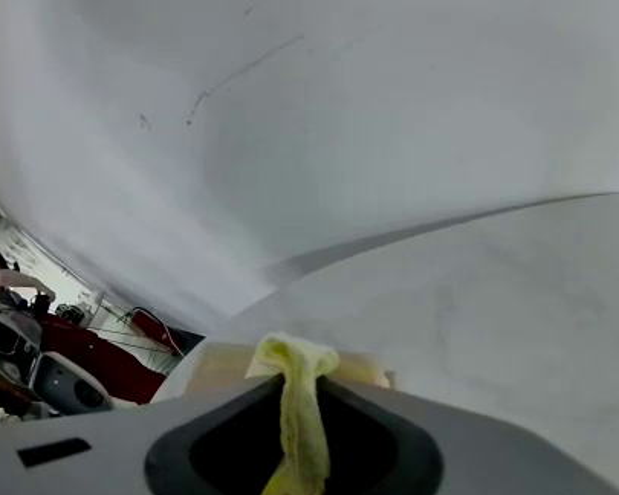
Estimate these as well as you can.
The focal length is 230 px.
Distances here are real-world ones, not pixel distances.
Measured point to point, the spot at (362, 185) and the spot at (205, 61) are 17 cm apart.
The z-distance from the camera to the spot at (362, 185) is 20 cm.
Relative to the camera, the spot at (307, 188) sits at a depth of 22 cm.
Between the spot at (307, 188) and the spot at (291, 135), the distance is 6 cm.
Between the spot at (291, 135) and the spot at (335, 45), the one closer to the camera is the spot at (335, 45).
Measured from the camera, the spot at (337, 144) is 18 cm away.
